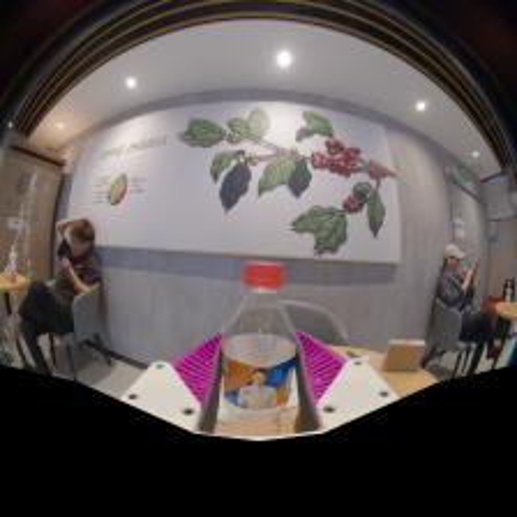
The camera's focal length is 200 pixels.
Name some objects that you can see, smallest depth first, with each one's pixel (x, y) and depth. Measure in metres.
1. brown box: [402, 354]; 0.334 m
2. gray chair: [312, 319]; 1.091 m
3. coffee cherry wall poster: [315, 151]; 1.269 m

